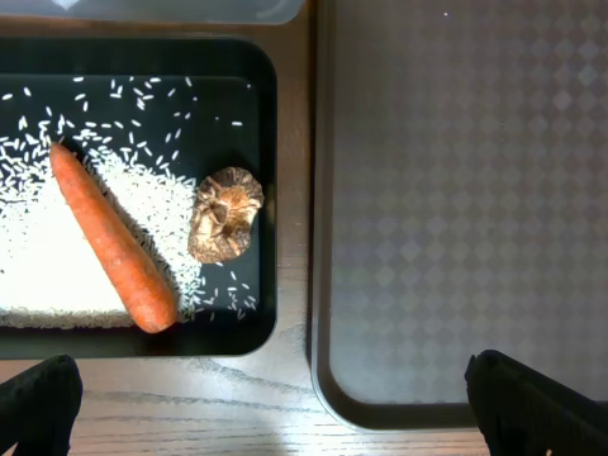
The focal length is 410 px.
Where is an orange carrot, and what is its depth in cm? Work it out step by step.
Position in the image: (147, 297)
Opposite edges: (54, 143), (165, 328)
Size in pixels = sqrt((165 - 54)**2 + (328 - 143)**2) = 216 px
Real size ~ 13.6 cm
Distance = focal length * real size / size in pixels = 410 * 13.6 / 216 = 25.8 cm
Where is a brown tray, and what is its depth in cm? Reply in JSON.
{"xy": [495, 166], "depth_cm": 28.7}
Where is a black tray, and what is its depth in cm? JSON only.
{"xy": [226, 58], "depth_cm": 26.4}
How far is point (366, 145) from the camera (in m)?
0.282
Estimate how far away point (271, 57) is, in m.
0.276
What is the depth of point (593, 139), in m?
0.289
